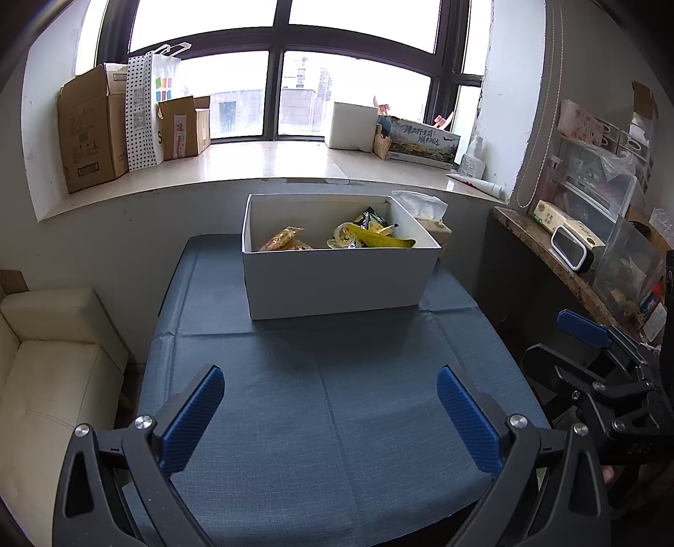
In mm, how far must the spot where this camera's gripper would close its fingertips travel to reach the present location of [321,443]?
183

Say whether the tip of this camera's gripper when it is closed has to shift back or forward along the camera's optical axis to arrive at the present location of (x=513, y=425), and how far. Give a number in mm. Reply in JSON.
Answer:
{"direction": "back", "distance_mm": 69}

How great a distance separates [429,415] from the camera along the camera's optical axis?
0.289 metres

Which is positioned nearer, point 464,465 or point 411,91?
point 464,465

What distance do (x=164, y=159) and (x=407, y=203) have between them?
0.771 metres

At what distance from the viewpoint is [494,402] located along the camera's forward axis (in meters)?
0.076

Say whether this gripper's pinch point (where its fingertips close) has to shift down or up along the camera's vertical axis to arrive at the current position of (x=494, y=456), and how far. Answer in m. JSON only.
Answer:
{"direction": "down", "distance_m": 0.018}

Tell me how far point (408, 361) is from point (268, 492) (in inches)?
10.00

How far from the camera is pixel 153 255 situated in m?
0.542

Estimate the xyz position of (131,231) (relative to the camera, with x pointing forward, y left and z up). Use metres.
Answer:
(0.481, 0.494, 0.148)

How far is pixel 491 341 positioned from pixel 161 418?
1.556 ft

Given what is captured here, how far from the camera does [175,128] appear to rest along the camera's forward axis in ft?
1.933

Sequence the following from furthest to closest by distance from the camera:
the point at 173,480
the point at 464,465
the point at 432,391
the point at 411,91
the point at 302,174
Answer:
the point at 411,91
the point at 302,174
the point at 432,391
the point at 464,465
the point at 173,480

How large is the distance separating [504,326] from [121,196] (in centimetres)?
169.8

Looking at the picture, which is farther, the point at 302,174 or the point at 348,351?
the point at 302,174

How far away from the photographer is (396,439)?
10.34 inches

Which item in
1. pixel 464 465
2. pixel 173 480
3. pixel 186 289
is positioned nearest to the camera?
pixel 173 480

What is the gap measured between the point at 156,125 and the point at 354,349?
0.857 metres

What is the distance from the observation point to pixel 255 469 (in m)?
0.220

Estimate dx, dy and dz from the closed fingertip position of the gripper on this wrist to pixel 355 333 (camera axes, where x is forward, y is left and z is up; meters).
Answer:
(0.252, -0.035, -0.028)

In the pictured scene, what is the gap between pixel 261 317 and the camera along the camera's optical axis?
37.8 centimetres

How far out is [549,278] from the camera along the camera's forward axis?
0.957 metres

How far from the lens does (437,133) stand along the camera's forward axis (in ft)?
2.504

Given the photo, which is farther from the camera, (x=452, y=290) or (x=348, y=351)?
(x=452, y=290)

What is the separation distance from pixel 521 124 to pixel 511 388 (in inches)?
30.63

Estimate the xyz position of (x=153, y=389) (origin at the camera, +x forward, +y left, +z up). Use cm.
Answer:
(26.2, 23.5, -12.8)

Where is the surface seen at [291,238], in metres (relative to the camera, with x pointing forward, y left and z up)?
(0.444, 0.073, 0.093)
